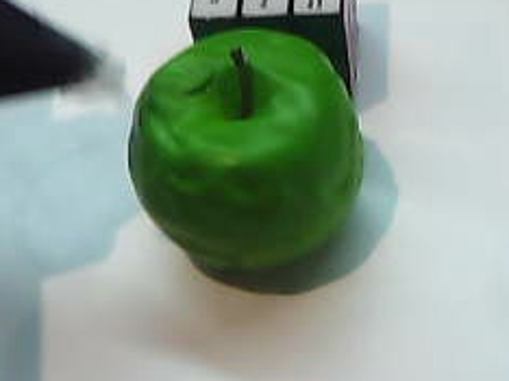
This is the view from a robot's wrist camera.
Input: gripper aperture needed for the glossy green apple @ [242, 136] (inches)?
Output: 3.0 in
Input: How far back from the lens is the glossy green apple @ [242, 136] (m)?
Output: 0.308 m
